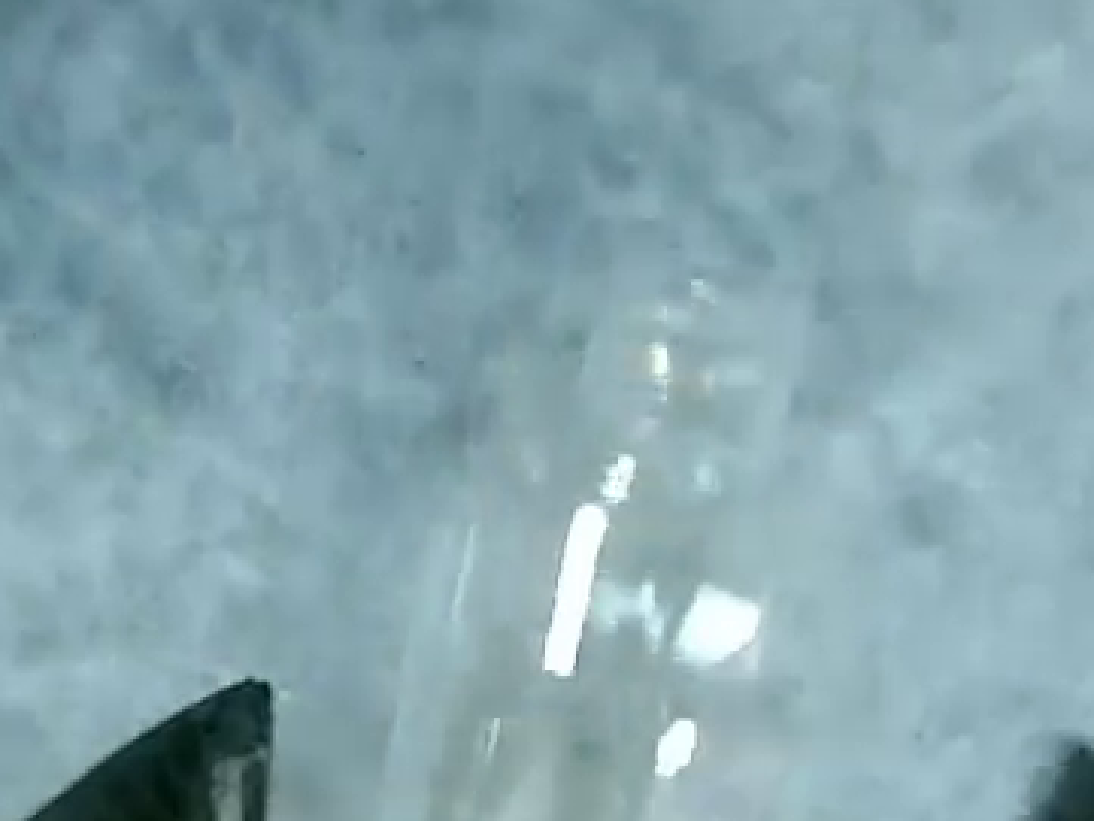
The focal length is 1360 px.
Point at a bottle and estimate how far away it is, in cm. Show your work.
Pixel: (595, 746)
Endpoints: (398, 717), (787, 795)
Apparent size = √((787 - 398)² + (795 - 717)²) = 397 px
Actual size ≈ 4.8 cm
Depth = focal length · actual size / apparent size = 1360 · 4.8 / 397 = 16.4 cm
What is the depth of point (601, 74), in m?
0.130
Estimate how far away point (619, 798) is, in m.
0.166
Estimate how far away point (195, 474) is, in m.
0.150
